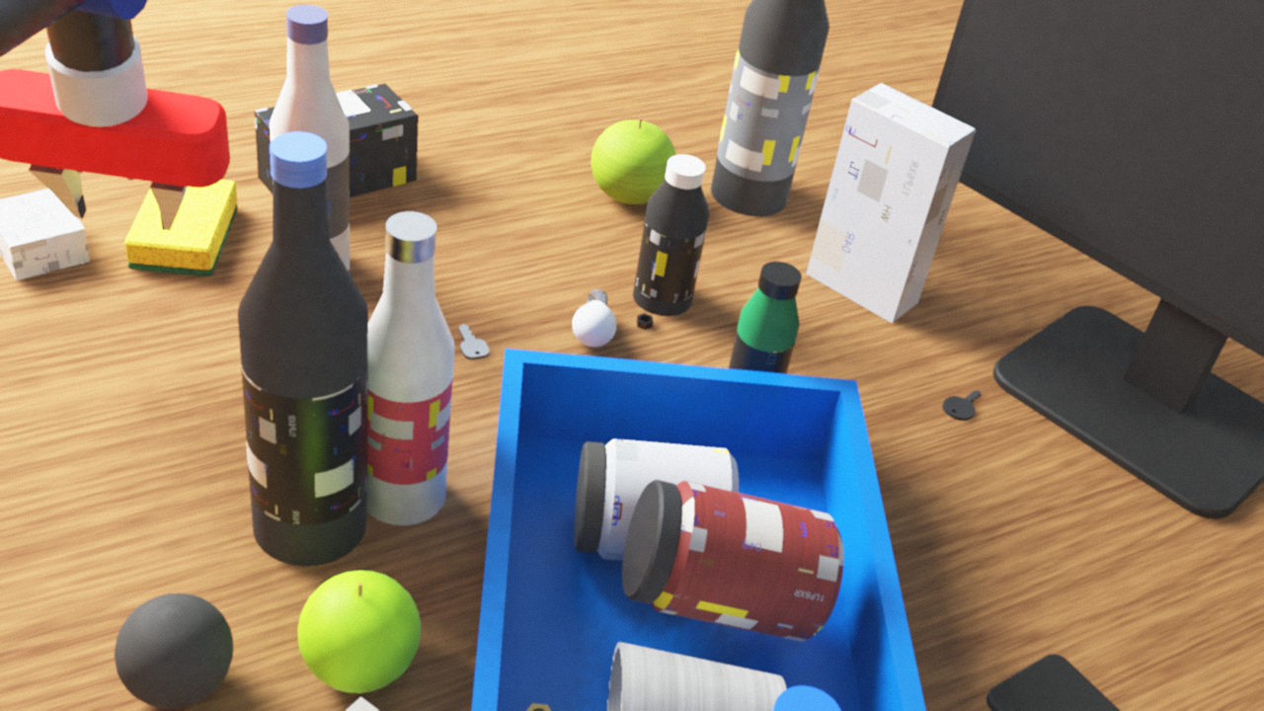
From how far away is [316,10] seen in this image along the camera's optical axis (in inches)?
39.90

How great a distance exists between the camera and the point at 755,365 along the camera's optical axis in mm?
1021

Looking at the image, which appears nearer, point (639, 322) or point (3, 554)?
point (3, 554)

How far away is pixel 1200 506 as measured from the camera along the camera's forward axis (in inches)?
41.39

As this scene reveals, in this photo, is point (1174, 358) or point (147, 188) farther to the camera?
point (147, 188)

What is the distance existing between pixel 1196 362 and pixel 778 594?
19.10 inches

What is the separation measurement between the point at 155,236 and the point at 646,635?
53.2cm

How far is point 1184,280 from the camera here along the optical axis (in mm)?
1074

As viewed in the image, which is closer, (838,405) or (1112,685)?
(1112,685)

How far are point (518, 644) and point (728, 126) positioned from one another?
1.897 ft

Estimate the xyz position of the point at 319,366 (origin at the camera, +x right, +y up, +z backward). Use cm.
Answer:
(-18.3, -0.7, -79.9)

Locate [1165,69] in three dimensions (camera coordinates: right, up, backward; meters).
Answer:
(0.399, 0.214, -1.020)

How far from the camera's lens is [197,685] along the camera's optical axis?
2.563 feet

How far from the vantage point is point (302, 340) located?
0.786 m

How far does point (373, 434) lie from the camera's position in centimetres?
89.7

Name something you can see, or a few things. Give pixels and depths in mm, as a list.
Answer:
- sponge (188, 233): 1119 mm
- box (888, 200): 1143 mm

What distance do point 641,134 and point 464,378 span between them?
315 millimetres

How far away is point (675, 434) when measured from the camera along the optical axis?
1.025 meters
